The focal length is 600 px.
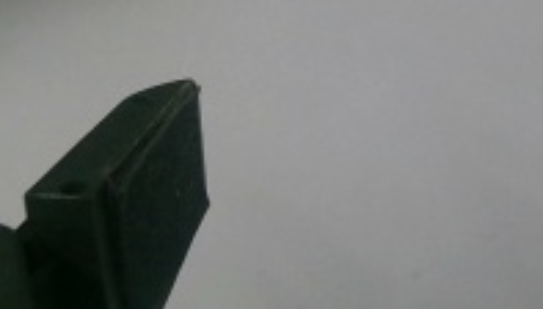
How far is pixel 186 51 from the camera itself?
0.857ft

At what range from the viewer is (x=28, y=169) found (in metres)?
0.227

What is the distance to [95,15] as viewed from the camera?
0.967 feet

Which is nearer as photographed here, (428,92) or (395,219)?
(395,219)

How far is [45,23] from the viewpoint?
0.297 metres

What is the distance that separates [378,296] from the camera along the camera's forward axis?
16.4 centimetres

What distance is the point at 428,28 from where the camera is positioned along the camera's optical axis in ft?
0.789

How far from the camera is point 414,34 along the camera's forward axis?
0.240 metres

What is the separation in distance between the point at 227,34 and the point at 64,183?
19.9 centimetres

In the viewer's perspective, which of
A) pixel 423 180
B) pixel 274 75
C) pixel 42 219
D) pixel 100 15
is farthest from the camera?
pixel 100 15

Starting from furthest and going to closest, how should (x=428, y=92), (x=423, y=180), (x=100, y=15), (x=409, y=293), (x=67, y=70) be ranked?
(x=100, y=15) → (x=67, y=70) → (x=428, y=92) → (x=423, y=180) → (x=409, y=293)

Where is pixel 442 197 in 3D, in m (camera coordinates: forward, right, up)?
(0.181, 0.053, -0.013)

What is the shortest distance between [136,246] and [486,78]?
170mm

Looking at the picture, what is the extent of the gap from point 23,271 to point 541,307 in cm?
13.0

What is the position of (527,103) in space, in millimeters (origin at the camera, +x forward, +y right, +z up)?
(201, 91, 18)

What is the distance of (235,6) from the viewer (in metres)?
0.279

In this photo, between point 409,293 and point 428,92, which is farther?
point 428,92

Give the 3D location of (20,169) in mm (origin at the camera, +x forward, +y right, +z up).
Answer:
(228, -87, -5)

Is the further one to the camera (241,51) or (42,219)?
(241,51)

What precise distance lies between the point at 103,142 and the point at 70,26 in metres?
0.228

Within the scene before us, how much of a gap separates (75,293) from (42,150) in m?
0.171

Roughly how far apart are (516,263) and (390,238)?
36mm

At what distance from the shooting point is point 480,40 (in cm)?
22.9
